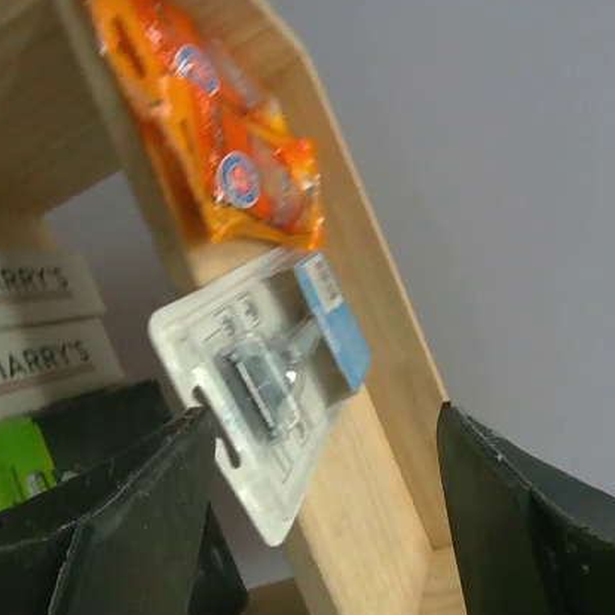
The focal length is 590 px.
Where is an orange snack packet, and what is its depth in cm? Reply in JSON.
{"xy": [253, 179], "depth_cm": 28.3}
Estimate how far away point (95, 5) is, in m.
0.250
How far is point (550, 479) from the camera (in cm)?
9.6
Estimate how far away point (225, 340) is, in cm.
25.1
